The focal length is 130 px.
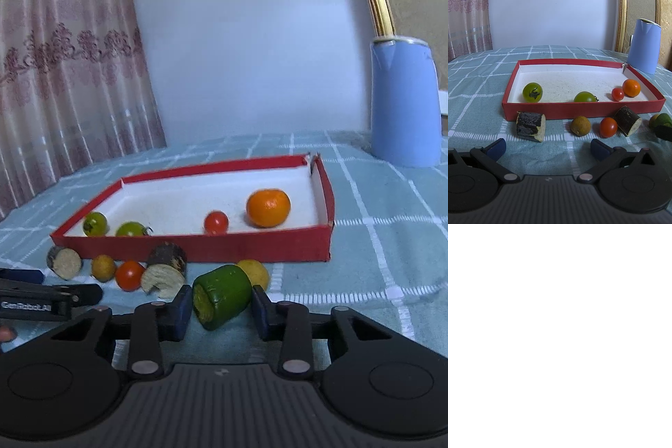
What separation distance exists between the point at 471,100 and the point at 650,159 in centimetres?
27.6

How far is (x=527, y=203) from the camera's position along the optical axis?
0.139 feet

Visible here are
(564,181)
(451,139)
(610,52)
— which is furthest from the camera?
(610,52)

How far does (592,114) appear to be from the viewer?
18.2 cm

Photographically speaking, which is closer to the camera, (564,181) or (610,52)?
(564,181)

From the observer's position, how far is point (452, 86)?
9.62 inches

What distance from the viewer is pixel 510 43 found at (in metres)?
1.036

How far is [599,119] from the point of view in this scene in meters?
0.187

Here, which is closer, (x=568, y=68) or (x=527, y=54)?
(x=568, y=68)

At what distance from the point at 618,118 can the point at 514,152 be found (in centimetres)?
14.2

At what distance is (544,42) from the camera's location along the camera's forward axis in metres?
1.012

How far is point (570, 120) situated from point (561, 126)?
1.9 centimetres

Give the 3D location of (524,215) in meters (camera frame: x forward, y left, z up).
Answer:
(0.036, 0.012, -0.040)

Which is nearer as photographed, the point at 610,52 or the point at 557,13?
the point at 610,52

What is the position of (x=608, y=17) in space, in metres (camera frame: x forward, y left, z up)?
(0.789, -0.418, 0.765)

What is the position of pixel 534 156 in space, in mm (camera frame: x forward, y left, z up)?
(134, 28, -49)

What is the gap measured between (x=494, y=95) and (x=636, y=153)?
238 mm

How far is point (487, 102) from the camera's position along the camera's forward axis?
0.660ft

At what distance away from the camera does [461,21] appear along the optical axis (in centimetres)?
60.4

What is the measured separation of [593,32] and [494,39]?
0.954 metres

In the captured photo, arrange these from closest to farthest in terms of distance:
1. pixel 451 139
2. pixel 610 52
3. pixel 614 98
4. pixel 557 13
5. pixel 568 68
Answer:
pixel 451 139, pixel 614 98, pixel 568 68, pixel 610 52, pixel 557 13

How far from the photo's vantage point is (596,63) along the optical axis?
32.1cm

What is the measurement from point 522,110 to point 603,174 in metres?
0.127
